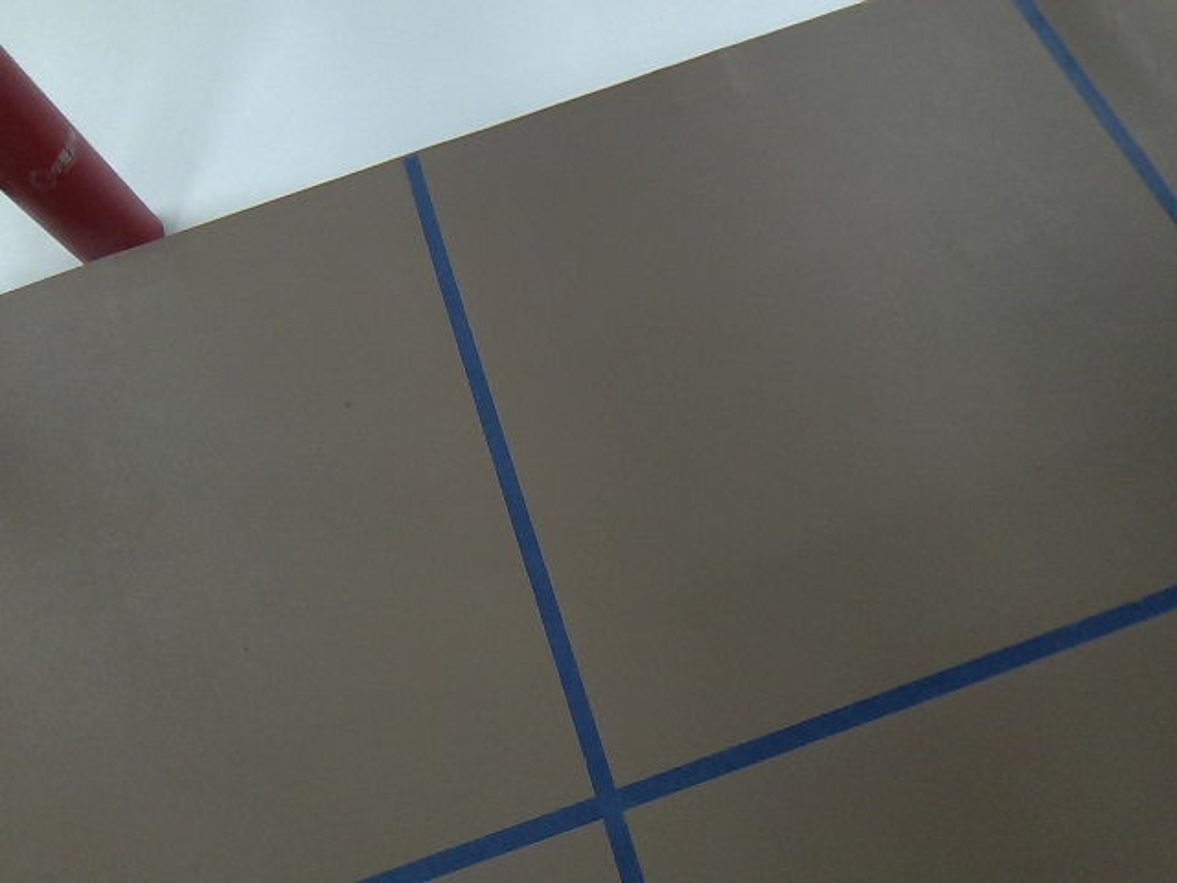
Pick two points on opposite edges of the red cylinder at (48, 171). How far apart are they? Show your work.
Real size ≈ 6.3 cm
Endpoints: (14, 202), (85, 138)
Size in pixels = √((85 − 14)² + (202 − 138)²) = 96 px
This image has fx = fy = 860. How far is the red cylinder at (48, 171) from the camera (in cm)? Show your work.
Distance = focal length × real size ÷ size in pixels = 860 × 6.3 ÷ 96 = 56.4 cm
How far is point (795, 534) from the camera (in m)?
0.436
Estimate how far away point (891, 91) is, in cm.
52.7
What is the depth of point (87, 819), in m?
0.422
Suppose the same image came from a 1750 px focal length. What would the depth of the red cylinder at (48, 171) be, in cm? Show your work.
Distance = focal length × real size ÷ size in pixels = 1750 × 6.3 ÷ 96 = 114.8 cm
